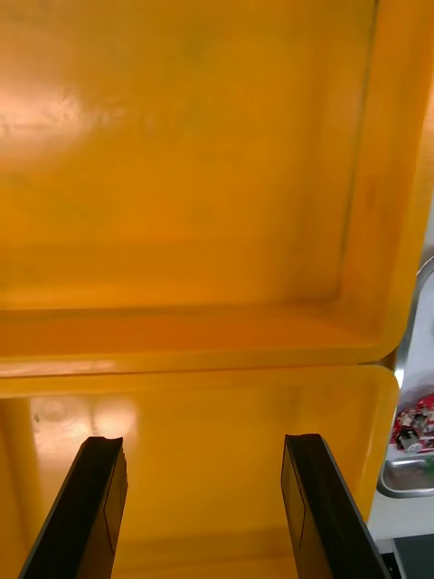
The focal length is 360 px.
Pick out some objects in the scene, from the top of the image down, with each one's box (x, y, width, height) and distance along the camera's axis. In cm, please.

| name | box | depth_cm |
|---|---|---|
| yellow plastic tray | [0, 0, 434, 376] | 26.2 |
| metal tray | [377, 256, 57, 242] | 36.2 |
| yellow plastic tray | [0, 365, 398, 214] | 34.3 |

